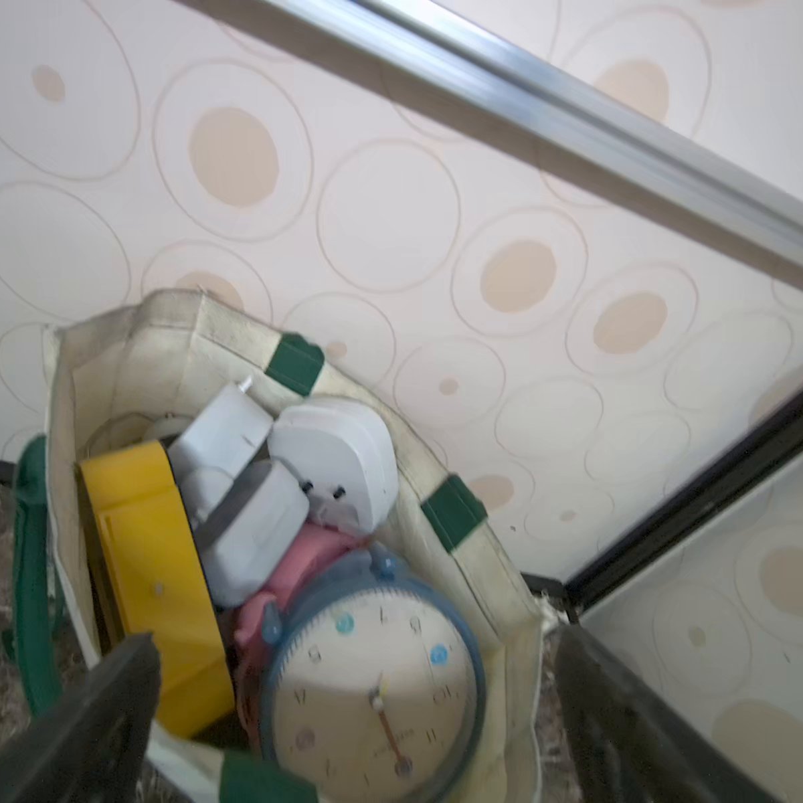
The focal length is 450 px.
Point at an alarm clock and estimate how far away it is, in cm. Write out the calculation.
Position in the image: (373, 684)
Edge pixels: (267, 669), (484, 677)
Apparent size = √((484 - 267)² + (677 - 669)²) = 217 px
Actual size ≈ 11.6 cm
Depth = focal length · actual size / apparent size = 450 · 11.6 / 217 = 24.1 cm
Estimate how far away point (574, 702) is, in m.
0.09
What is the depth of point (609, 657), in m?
0.08
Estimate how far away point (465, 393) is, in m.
0.43
